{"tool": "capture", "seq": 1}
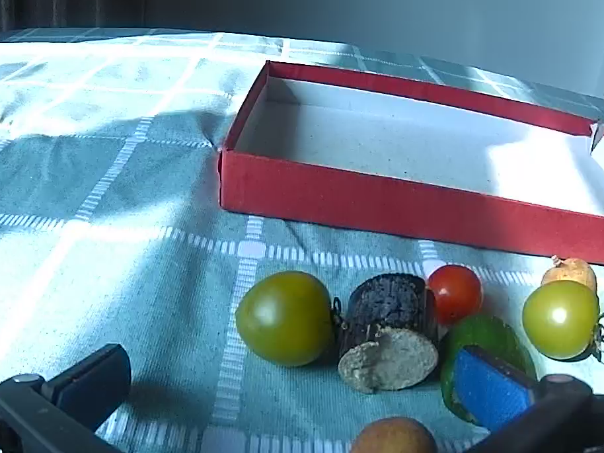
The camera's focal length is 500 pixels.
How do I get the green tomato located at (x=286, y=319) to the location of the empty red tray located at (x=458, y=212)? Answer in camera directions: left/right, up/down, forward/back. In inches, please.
right 3.4 / up 1.5 / forward 3.1

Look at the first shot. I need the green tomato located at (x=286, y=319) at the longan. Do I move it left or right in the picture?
right

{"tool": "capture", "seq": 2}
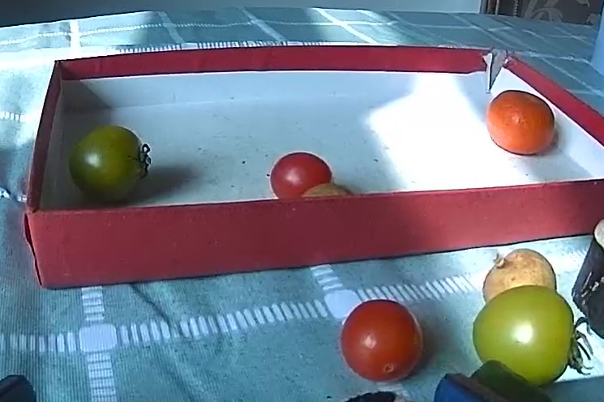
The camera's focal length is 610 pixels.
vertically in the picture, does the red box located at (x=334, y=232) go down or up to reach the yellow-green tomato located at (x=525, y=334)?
down

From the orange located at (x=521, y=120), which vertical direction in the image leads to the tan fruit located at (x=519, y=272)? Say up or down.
down

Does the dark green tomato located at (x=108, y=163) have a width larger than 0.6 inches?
yep

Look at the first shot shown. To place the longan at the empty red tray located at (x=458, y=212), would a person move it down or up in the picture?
up

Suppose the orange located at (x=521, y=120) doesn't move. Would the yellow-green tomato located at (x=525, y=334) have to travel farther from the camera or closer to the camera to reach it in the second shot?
farther

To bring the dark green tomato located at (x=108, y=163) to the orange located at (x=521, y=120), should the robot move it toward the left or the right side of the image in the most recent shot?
right

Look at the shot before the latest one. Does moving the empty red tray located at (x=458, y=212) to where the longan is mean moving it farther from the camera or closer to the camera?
closer

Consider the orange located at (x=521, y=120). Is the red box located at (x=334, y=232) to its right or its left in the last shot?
left

